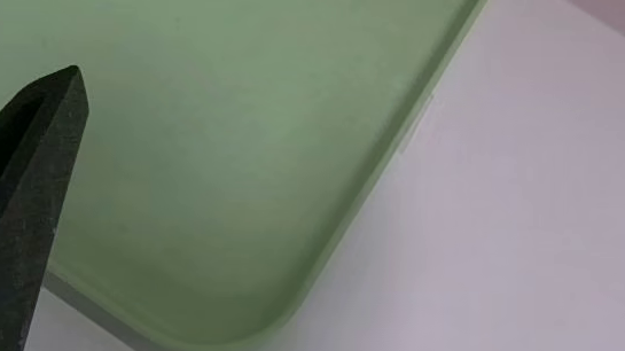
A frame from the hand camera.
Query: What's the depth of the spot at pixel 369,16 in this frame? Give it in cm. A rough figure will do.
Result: Maybe 30 cm.
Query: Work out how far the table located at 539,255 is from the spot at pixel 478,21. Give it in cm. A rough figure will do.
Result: I get 10 cm.
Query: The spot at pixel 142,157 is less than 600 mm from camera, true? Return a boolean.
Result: true
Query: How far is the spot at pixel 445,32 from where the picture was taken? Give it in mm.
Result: Around 304 mm.
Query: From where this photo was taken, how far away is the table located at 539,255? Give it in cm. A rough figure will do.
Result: It's roughly 28 cm from the lens.
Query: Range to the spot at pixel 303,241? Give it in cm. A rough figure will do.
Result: The depth is 26 cm.
